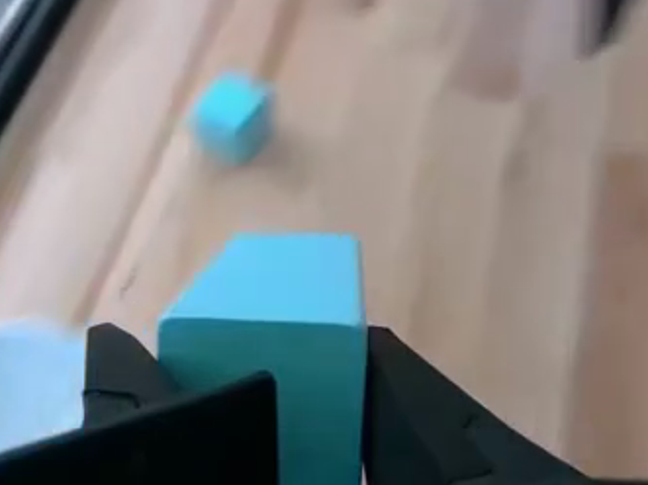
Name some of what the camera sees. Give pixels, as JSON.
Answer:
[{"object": "teal block", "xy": [271, 366]}]

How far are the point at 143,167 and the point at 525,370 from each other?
21.6 cm

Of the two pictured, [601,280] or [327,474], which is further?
[601,280]

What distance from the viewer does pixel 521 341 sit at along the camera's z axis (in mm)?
289

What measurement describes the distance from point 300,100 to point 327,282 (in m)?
0.259

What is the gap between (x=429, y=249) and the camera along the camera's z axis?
0.311 metres

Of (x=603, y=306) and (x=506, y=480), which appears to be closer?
(x=506, y=480)

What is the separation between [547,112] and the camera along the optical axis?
0.344 metres

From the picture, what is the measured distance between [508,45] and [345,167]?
0.399 feet

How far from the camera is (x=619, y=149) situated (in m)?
0.333

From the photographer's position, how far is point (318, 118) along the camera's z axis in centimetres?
34.6

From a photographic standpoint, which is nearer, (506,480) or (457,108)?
(506,480)

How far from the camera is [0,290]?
12.07 inches

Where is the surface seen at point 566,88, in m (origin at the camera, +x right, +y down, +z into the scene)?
(0.131, -0.083, 0.350)

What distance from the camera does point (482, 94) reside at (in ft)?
1.150

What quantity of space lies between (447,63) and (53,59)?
23.0 centimetres

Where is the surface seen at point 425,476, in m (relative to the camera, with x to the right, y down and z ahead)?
(0.011, 0.026, 0.070)

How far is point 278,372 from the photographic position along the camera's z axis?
3.59 inches
